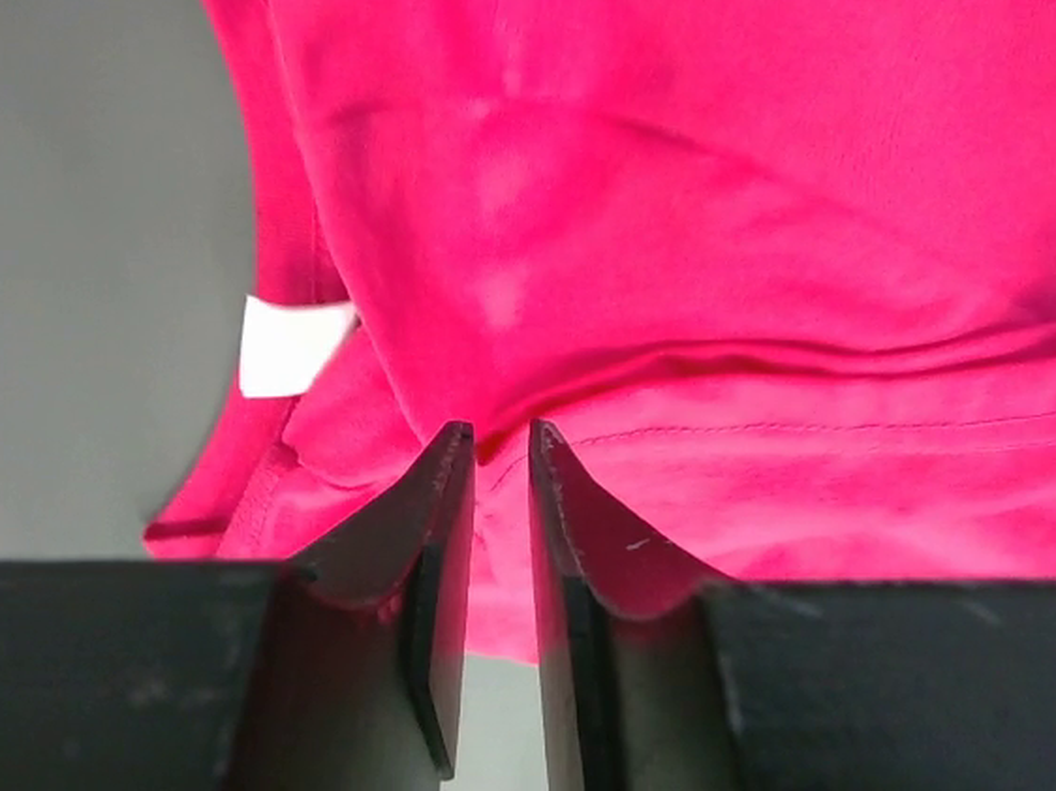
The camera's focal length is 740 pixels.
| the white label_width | 2.1 cm. |
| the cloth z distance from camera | 14.9 cm. |
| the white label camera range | 16.9 cm. |
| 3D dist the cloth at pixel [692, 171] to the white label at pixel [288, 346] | 9.7 cm. |
